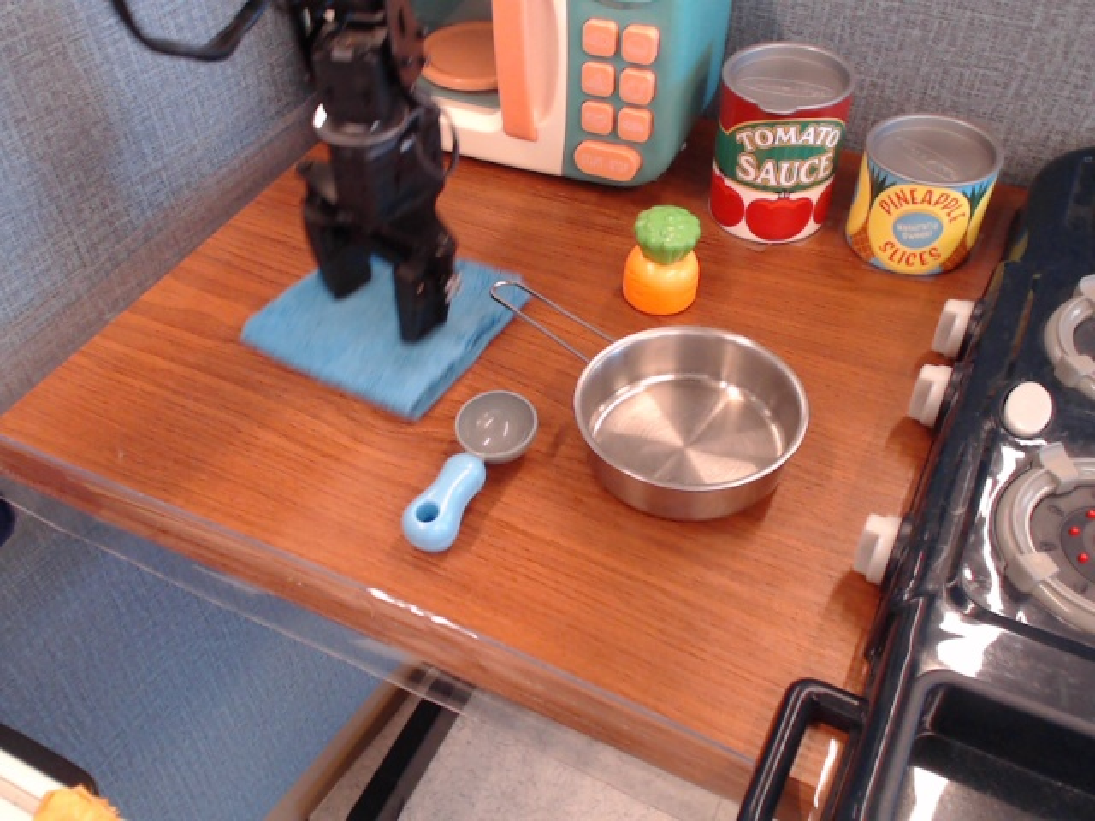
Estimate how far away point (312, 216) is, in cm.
50.5
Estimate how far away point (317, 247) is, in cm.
51.6
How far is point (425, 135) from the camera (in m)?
0.47
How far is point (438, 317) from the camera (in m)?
0.52
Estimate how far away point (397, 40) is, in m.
0.42
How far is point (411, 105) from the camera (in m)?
0.46
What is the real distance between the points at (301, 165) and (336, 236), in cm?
3.8
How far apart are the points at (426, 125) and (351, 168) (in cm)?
3.9
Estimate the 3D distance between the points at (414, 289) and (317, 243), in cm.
7.0
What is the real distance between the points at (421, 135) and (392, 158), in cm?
1.8
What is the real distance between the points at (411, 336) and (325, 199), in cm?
7.9
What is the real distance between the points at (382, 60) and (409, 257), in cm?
8.9
